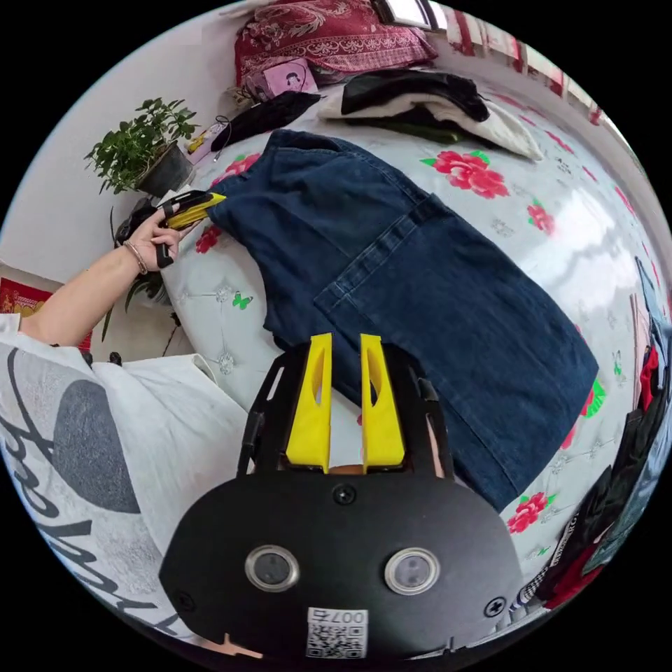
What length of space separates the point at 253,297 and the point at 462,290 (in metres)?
0.283

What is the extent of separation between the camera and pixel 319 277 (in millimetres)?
241

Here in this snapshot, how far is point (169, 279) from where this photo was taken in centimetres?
35.1

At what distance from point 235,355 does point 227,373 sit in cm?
3.2

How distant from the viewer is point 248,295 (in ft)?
0.906

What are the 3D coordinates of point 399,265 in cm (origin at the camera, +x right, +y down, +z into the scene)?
(7.7, -9.8, 22.6)

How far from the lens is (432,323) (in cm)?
20.7

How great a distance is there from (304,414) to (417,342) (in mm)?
173

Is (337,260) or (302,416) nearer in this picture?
(302,416)

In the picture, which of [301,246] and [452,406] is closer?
[452,406]

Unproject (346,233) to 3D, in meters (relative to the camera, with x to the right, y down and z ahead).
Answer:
(0.012, -0.148, 0.239)

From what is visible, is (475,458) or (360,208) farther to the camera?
(360,208)

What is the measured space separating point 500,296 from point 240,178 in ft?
1.815

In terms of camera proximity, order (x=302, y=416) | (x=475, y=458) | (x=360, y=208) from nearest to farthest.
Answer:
(x=302, y=416)
(x=475, y=458)
(x=360, y=208)

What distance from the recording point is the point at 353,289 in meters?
0.234

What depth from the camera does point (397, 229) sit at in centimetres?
22.7

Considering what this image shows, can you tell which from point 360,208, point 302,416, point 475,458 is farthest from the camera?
point 360,208

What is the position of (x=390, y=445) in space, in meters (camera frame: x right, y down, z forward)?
(0.019, 0.035, 0.062)

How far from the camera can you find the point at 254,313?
268 millimetres

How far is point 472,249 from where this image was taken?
0.645 feet

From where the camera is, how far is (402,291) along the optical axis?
220 millimetres

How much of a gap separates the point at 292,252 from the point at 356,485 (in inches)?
10.78

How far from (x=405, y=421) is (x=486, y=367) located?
181mm
